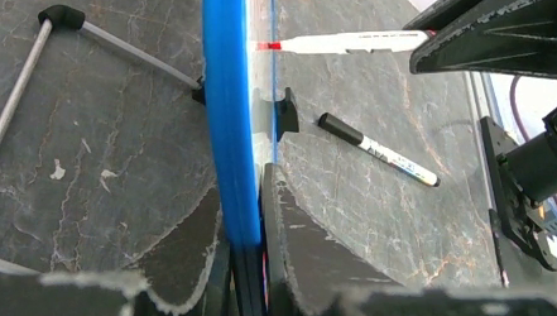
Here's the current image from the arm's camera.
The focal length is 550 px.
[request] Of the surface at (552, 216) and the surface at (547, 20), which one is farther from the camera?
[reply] The surface at (552, 216).
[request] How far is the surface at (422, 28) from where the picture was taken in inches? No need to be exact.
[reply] 11 inches.
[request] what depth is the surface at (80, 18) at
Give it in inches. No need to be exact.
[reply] 12 inches.
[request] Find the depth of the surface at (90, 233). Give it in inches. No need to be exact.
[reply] 9 inches.
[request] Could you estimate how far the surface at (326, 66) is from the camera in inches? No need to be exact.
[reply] 19 inches.
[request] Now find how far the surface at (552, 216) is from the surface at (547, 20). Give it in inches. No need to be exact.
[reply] 17 inches.
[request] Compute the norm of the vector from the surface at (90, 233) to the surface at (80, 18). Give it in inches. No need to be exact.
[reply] 5 inches.
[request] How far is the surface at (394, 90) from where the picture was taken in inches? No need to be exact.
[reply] 22 inches.
